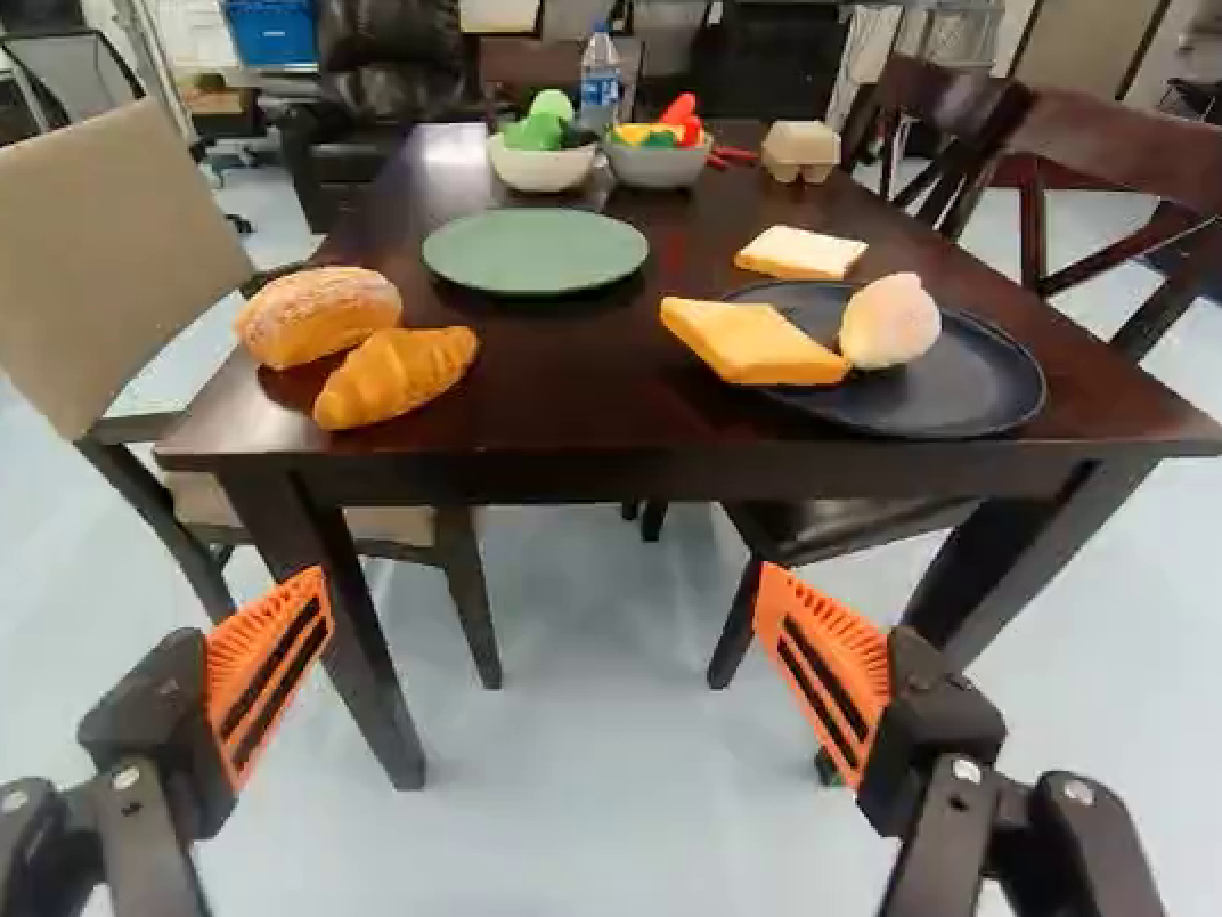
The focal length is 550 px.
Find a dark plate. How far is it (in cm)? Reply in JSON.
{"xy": [990, 372], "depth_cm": 43.0}
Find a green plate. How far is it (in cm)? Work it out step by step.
Location: (539, 252)
Edges: (422, 254), (648, 254)
Span in the image = 648 - 422 = 226 px
True span: about 24.9 cm
Depth = focal length * true span / span in the image = 550 * 24.9 / 226 = 60.6 cm
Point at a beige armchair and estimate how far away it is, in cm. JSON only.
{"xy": [78, 247], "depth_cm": 64.2}
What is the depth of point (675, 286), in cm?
57.3
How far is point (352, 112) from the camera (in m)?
2.681
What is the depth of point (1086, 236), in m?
2.804
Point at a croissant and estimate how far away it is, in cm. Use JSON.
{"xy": [397, 377], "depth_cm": 38.7}
